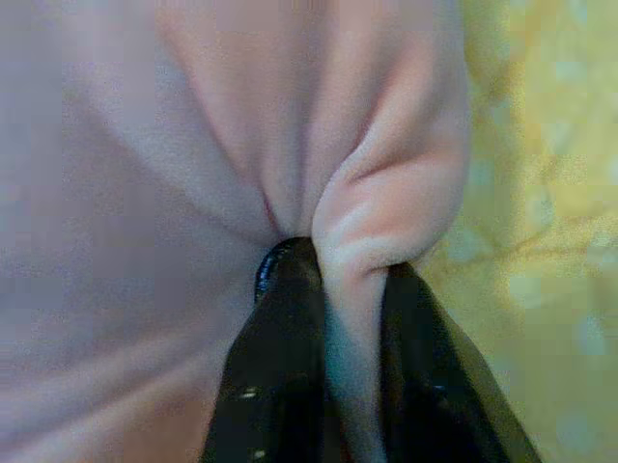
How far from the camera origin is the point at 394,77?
0.08 m

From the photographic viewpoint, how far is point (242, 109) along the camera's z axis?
0.08 meters

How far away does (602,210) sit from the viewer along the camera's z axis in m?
0.11

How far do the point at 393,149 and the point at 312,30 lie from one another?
28 millimetres

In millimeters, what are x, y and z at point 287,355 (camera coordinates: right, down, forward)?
(-3, 20, 62)

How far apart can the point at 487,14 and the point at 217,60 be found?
4.10 inches

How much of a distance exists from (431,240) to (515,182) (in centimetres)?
5.4

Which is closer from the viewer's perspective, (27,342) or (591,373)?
(27,342)

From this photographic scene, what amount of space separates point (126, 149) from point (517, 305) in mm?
107

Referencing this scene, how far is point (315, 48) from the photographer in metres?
0.07

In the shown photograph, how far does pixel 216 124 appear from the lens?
3.02 inches

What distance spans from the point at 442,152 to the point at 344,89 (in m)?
0.03

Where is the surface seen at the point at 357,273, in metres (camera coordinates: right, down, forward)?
(0.009, 0.009, 0.075)

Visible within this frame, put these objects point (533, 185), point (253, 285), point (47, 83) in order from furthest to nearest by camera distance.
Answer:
point (533, 185)
point (253, 285)
point (47, 83)

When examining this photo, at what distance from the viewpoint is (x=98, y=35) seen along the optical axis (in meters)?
0.07

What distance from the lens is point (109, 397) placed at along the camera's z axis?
3.07 inches

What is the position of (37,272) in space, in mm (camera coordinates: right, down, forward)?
(-49, 8, 71)

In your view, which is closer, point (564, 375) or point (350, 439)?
point (350, 439)

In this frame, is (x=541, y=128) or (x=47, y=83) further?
(x=541, y=128)

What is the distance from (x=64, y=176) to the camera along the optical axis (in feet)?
0.23

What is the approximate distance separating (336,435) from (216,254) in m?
0.04

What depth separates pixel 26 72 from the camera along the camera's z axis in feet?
0.23

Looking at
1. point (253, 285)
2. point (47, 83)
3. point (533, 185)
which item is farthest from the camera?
point (533, 185)
